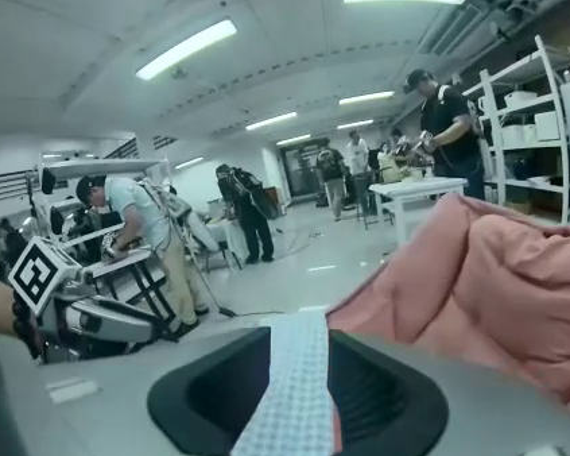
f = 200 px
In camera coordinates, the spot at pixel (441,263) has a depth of 0.41 m.
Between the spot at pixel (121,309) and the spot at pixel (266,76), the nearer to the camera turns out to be the spot at pixel (121,309).
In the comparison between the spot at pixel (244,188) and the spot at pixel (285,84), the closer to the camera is the spot at pixel (244,188).
